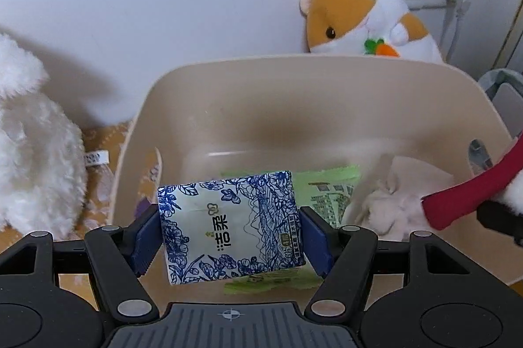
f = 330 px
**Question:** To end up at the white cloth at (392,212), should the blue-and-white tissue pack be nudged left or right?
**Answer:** right

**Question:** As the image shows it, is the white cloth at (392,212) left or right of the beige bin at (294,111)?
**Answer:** right

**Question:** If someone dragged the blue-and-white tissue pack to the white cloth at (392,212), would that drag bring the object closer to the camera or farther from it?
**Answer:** farther

